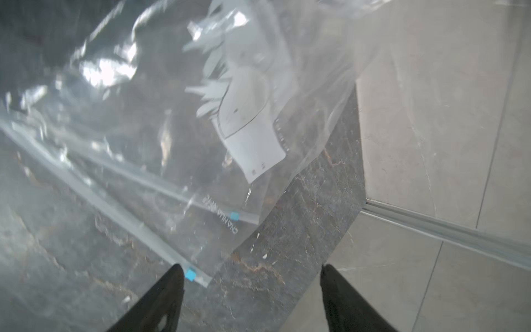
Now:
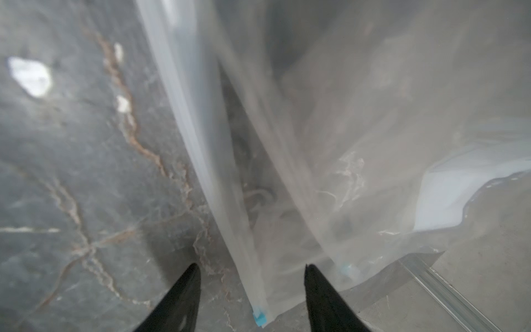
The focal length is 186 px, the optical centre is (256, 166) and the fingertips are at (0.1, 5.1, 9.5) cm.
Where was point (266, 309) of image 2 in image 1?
[193, 264]
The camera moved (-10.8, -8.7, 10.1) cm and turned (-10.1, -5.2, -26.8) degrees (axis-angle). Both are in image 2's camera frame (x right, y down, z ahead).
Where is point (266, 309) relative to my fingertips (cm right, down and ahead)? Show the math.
Match in image 1: (193, 264)
Lens distortion: small
With the camera's turn undone = (193, 264) rotated by (10.1, 5.2, 26.8) degrees = (187, 193)
Shift in y = 193 - 309 = -116 px
Pixels from centre = 193 - 166 = 27 px
Depth = (focal length * move down - pixels from centre * move ahead) / shift = (186 * (-8.7) - 27 * 10.1) / (-116) = (-1618.2 - 272.7) / (-116) = -1890.9 / (-116) = 16.3 cm
Right of the camera ~ 0.9 cm
Down from the camera ~ 11.7 cm
Offset = (right, down, depth) - fingertips = (0.9, 11.7, 16.3) - (0.1, 5.1, 9.5) = (0.8, 6.6, 6.8) cm
Would the fingertips close on that exact spot? no
